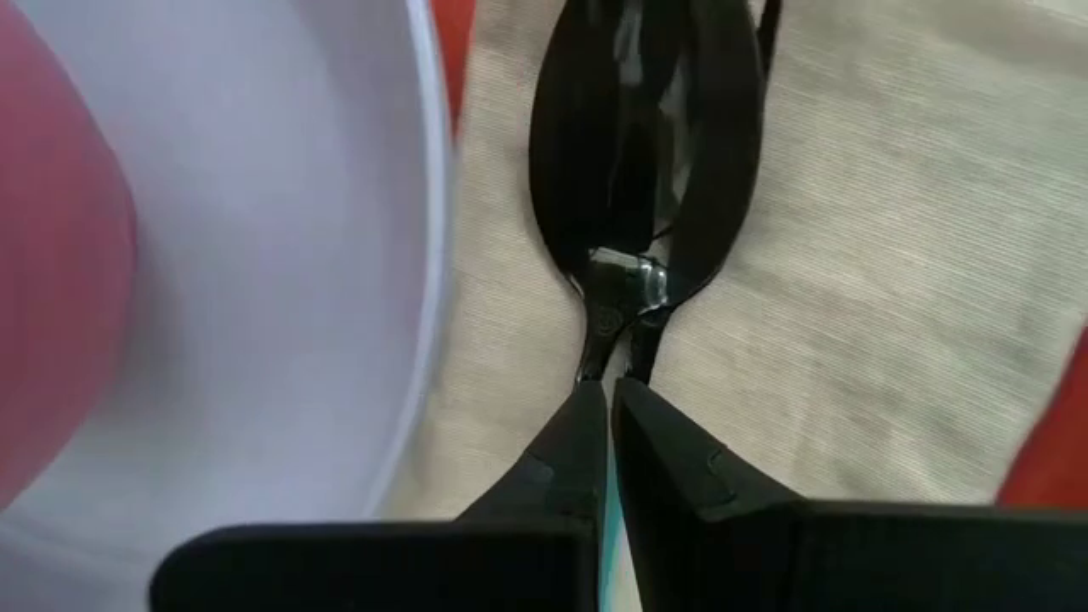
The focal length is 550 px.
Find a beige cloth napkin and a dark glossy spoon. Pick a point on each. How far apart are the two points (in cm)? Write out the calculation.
Beige cloth napkin: at (862, 354), depth: about 10.3 cm
Dark glossy spoon: at (648, 109), depth: about 10.5 cm
Gap across the image: about 6.2 cm
Depth gap = 10.5 - 10.3 = 0.2 cm
Distance = sqrt(gap across the image^2 + depth gap^2) = sqrt(6.2^2 + 0.2^2) = 6.2 cm
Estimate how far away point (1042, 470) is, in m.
0.100
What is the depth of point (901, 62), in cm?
9.3
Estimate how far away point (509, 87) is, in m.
0.113
